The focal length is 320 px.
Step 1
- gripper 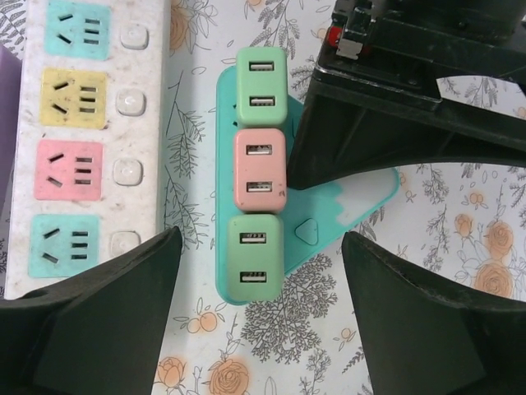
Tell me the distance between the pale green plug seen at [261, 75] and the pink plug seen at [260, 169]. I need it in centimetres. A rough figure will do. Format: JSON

{"value_cm": 5}

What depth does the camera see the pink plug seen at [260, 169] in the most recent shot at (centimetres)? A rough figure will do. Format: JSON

{"value_cm": 16}

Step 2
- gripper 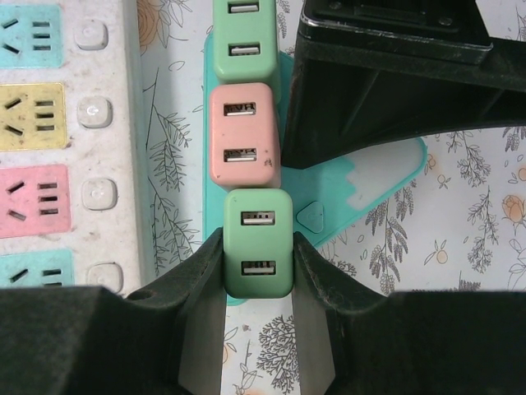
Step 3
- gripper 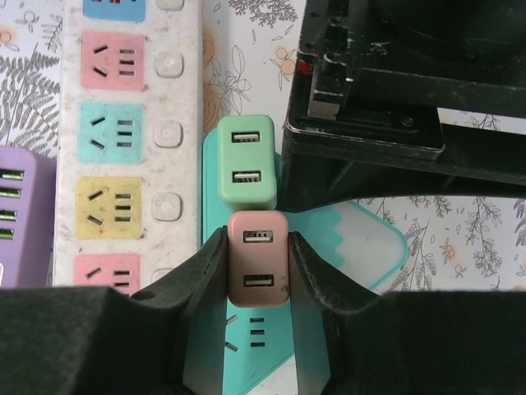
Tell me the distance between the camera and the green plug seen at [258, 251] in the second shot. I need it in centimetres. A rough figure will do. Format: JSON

{"value_cm": 12}

